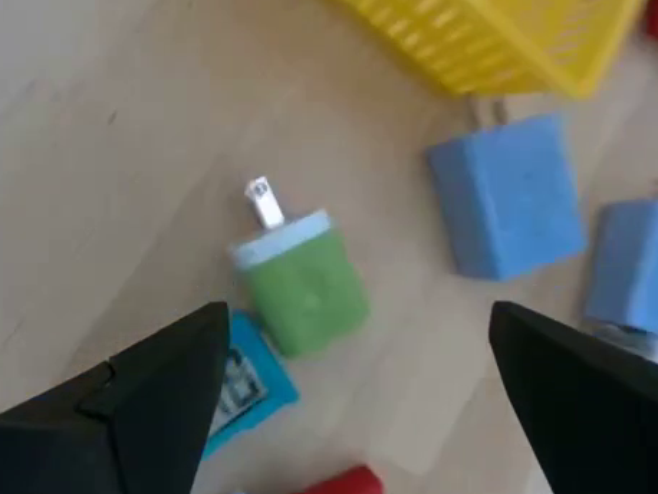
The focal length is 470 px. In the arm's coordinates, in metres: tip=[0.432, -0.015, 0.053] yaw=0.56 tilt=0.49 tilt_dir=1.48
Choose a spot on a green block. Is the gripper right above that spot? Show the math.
Green block: at (300, 276)
Going straight down, the gripper lands at: (312, 302)
Offset right in the picture ≈ -0.004 m
Offset up in the picture ≈ 0.009 m
Picture right, in the arm's axes = (cos(yaw), sin(yaw)) = (cos(0.56), sin(0.56)) = (0.847, 0.531)
Picture up, in the arm's axes = (-sin(yaw), cos(yaw)) = (-0.531, 0.847)
Move = offset right × picture right + offset up × picture up = -0.004 × (0.847, 0.531) + 0.009 × (-0.531, 0.847) = (-0.008, 0.005) m
Goal = tip + move = (0.432, -0.015) + (-0.008, 0.005) = (0.424, -0.010) m
Length of the move = √((-0.008)² + 0.005²) = 0.009 m
Lined up (within 0.02 m)? 0.009 < 0.02, so yes
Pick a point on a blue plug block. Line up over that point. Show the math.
Blue plug block: at (502, 167)
Going straight down, the gripper lands at: (312, 302)
Offset right in the picture ≈ 0.069 m
Offset up in the picture ≈ 0.049 m
Picture right, in the arm's axes = (cos(yaw), sin(yaw)) = (cos(0.56), sin(0.56)) = (0.847, 0.531)
Picture up, in the arm's axes = (-sin(yaw), cos(yaw)) = (-0.531, 0.847)
Move = offset right × picture right + offset up × picture up = 0.069 × (0.847, 0.531) + 0.049 × (-0.531, 0.847) = (0.032, 0.078) m
Goal = tip + move = (0.432, -0.015) + (0.032, 0.078) = (0.464, 0.063) m
Length of the move = √(0.032² + 0.078²) = 0.084 m
Lined up already (within 0.02 m)? 0.084 ≥ 0.02, so no
